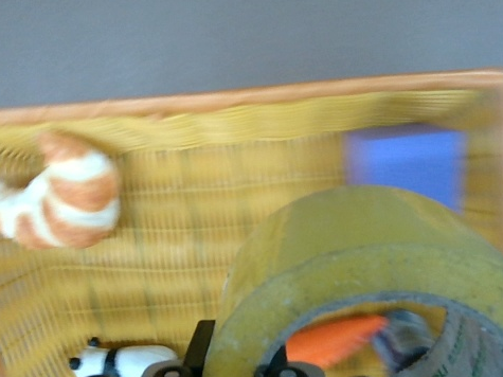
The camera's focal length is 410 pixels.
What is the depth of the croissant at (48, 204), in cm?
31.0
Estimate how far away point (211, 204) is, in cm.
33.9
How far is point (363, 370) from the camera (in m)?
0.369
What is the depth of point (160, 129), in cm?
29.4
